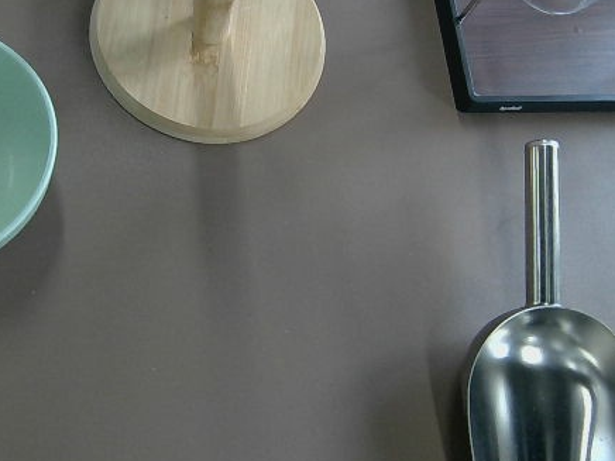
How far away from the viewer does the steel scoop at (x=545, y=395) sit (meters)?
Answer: 0.369
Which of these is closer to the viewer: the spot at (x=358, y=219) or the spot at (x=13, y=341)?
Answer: spot at (x=13, y=341)
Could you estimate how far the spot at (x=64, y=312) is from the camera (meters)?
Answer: 0.345
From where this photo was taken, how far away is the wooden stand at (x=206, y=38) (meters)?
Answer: 0.389
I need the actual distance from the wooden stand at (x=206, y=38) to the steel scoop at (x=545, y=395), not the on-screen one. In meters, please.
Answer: 0.281
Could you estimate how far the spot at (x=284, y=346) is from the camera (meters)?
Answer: 0.367
